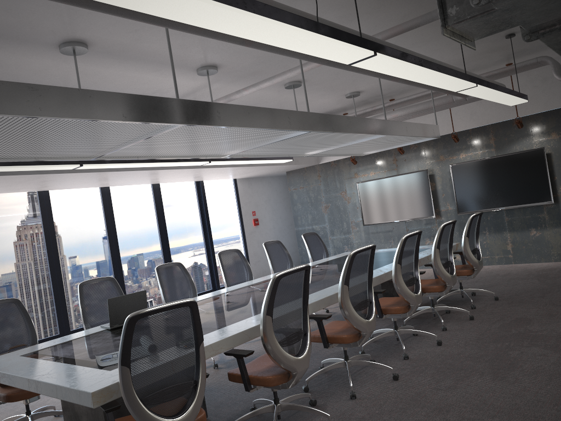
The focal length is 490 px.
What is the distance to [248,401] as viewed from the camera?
4.13 m

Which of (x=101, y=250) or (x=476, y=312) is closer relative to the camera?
(x=476, y=312)

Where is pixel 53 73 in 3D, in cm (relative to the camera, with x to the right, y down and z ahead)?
(-236, -143, 505)

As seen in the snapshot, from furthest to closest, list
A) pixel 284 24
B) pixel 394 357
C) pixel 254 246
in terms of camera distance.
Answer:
pixel 254 246, pixel 394 357, pixel 284 24

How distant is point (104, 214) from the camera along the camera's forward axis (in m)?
9.08

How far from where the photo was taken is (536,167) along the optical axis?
8189 millimetres

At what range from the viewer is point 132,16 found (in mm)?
2833

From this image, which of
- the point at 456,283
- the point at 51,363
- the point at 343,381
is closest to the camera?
the point at 51,363

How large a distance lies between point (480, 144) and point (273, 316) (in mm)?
6926

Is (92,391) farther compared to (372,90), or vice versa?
(372,90)

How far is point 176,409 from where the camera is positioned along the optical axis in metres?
2.67

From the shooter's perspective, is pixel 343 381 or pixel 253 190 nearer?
pixel 343 381

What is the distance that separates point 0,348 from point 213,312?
1.85 meters

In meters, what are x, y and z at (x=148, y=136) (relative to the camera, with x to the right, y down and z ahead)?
(-1.05, -0.59, 3.84)

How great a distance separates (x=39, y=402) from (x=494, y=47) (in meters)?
7.15

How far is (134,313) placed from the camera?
2.45m

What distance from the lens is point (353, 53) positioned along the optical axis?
3.06 metres

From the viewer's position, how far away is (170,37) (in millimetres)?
4598

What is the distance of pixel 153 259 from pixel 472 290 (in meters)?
6.11

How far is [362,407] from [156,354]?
177cm

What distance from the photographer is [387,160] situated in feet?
33.0

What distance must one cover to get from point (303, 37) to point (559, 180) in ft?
23.3

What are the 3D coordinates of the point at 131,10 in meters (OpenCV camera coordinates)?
(-0.86, -1.15, 2.80)
